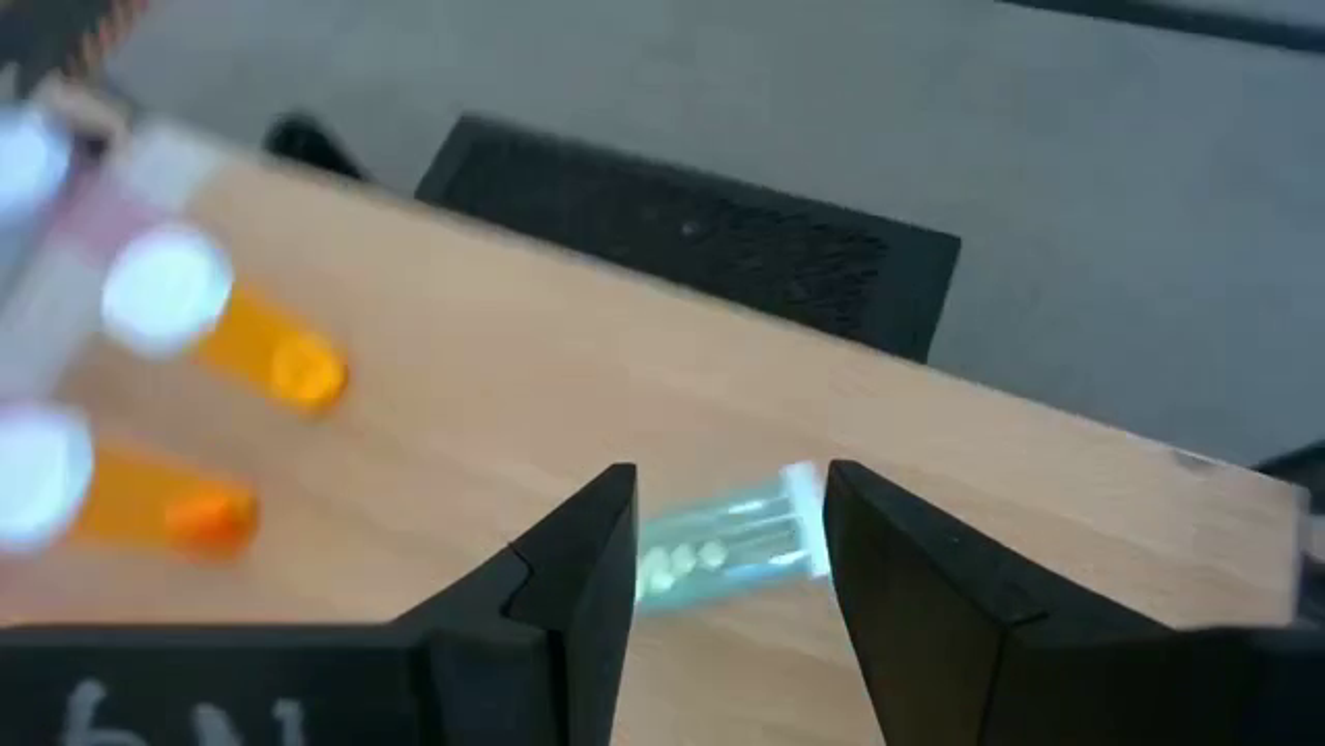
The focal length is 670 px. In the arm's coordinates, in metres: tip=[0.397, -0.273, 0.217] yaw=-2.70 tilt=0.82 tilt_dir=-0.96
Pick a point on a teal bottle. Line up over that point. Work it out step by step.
Teal bottle: at (725, 543)
Spot straight below the gripper: (761, 564)
Gap right in the picture ≈ -0.010 m
Gap up in the picture ≈ 0.006 m
Picture right, in the arm's axes = (cos(yaw), sin(yaw)) = (cos(-2.70), sin(-2.70)) = (-0.904, -0.427)
Picture up, in the arm's axes = (-sin(yaw), cos(yaw)) = (0.427, -0.904)
Move = gap right · picture right + gap up · picture up = -0.010 · (-0.904, -0.427) + 0.006 · (0.427, -0.904) = (0.012, -0.001) m
New position = tip + move = (0.397, -0.273) + (0.012, -0.001) = (0.409, -0.274) m
Length of the move = √(0.012² + (-0.001)²) = 0.012 m
Lined up already (within 0.02 m)? 0.012 < 0.02, so yes
